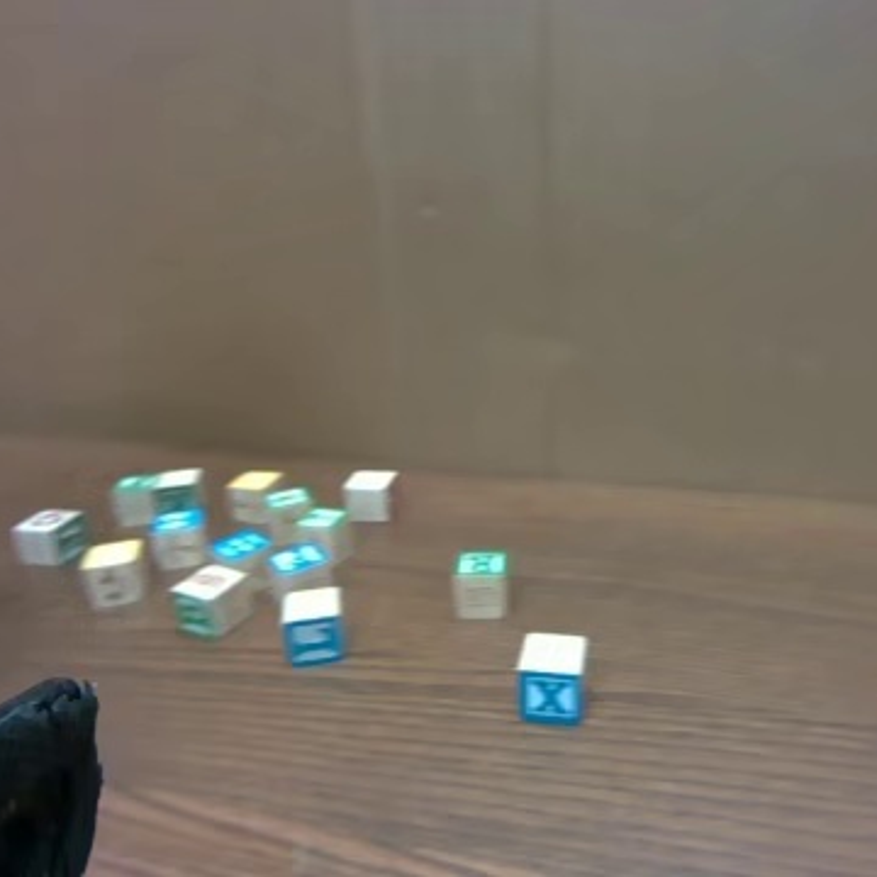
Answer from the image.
Input: In the camera image, if the gripper moves a little to the right, is it moving away from or toward the plain block at (313, 607)?
Output: Away from.
Input: Is the x-value of the soccer-ball block at (551, 671) larger than that of the plain block at (313, 607) in the image?
Output: Yes.
